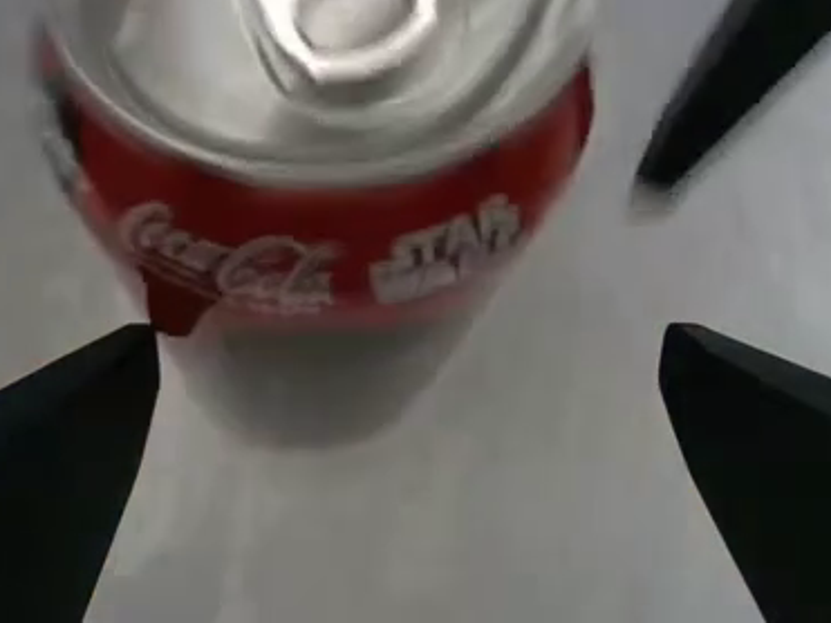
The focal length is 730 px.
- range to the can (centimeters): 8.6
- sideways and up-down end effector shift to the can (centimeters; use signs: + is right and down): (-2.1, -3.2)
